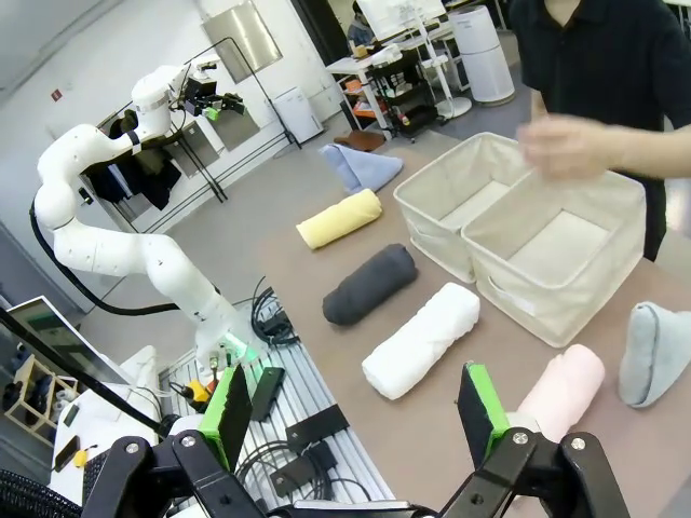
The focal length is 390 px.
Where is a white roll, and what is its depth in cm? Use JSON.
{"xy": [421, 340], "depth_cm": 60.8}
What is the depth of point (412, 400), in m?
0.610
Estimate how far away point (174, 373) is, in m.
1.137
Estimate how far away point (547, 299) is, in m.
0.500
